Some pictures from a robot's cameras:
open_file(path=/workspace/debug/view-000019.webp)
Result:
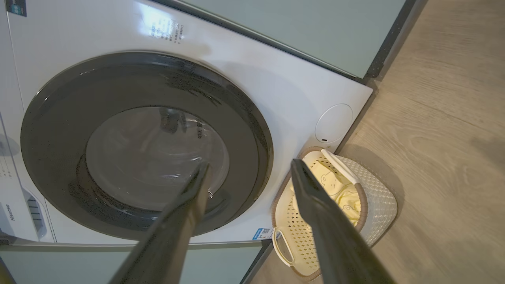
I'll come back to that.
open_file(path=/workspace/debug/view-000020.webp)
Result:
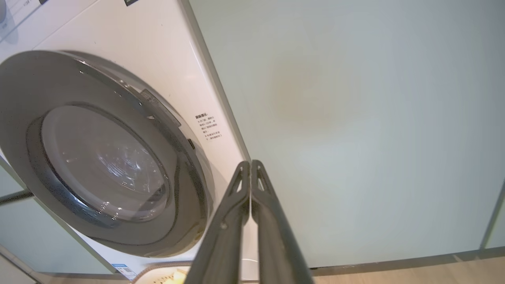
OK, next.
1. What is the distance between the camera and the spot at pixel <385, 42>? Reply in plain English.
The camera's distance to the spot at pixel <385, 42> comes out to 22.3 cm.
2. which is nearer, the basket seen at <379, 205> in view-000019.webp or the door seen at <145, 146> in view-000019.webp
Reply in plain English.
In the comparison between the basket seen at <379, 205> in view-000019.webp and the door seen at <145, 146> in view-000019.webp, the closer to the camera is the basket.
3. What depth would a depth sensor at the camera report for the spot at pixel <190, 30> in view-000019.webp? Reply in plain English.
The depth at the spot at pixel <190, 30> in view-000019.webp is 30.1 cm.
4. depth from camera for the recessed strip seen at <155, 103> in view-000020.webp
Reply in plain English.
The recessed strip seen at <155, 103> in view-000020.webp appears at a camera distance of 27.7 cm.
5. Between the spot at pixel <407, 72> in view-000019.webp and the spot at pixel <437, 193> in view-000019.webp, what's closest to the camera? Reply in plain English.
Of the spot at pixel <407, 72> in view-000019.webp and the spot at pixel <437, 193> in view-000019.webp, nearest the camera position is the spot at pixel <437, 193> in view-000019.webp.
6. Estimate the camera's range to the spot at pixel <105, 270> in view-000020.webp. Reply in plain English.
The camera's distance to the spot at pixel <105, 270> in view-000020.webp comes out to 64.9 cm.
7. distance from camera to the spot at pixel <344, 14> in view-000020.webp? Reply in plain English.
The range from the camera to the spot at pixel <344, 14> in view-000020.webp is 21.4 cm.
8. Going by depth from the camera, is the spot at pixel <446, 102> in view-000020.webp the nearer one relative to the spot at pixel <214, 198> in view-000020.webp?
Yep
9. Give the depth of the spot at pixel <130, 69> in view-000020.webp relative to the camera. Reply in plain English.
The spot at pixel <130, 69> in view-000020.webp appears at a camera distance of 27.3 cm.
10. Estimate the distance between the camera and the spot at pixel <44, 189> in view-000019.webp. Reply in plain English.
The spot at pixel <44, 189> in view-000019.webp lies at roughly 35.6 cm from the camera.
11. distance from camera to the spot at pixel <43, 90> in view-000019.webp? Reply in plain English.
The spot at pixel <43, 90> in view-000019.webp lies at roughly 28.0 cm from the camera.
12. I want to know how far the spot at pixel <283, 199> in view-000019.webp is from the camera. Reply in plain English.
Seen from the camera, the spot at pixel <283, 199> in view-000019.webp lies at a depth of 56.8 cm.
